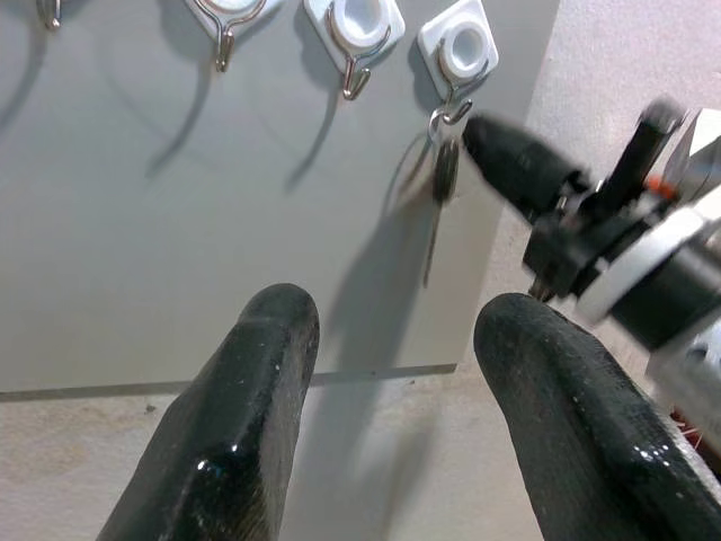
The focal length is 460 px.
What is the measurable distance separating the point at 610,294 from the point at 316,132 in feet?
0.496

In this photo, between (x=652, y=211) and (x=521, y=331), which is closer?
(x=521, y=331)

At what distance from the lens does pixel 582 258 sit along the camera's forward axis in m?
0.192

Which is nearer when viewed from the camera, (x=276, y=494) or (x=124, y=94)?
(x=276, y=494)

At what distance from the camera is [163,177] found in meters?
0.203

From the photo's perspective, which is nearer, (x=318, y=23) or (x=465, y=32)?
(x=318, y=23)

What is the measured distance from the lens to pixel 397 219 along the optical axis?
26.1 centimetres

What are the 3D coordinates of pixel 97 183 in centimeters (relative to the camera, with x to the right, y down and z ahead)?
(-11.3, -3.7, 19.3)

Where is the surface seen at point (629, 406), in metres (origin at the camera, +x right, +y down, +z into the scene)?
(0.036, 0.018, 0.062)

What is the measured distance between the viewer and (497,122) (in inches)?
9.09

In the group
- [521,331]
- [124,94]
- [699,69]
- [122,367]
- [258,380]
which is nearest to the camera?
[258,380]

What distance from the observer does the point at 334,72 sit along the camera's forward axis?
8.62 inches

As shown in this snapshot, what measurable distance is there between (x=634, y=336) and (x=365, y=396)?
0.165 m

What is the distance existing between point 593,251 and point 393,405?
174 millimetres

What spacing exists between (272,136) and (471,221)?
0.132m

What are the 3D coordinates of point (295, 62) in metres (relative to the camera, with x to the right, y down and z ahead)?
(-0.032, -0.095, 0.210)

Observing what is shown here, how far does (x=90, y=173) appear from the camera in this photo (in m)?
0.191

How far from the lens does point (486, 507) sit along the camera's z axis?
398 mm

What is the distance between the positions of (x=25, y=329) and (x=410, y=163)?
0.660 feet

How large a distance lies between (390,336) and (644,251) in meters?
0.153

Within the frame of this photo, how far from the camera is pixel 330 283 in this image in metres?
0.257

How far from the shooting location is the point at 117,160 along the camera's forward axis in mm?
194

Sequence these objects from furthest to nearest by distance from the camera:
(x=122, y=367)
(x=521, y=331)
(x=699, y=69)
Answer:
(x=699, y=69) → (x=122, y=367) → (x=521, y=331)
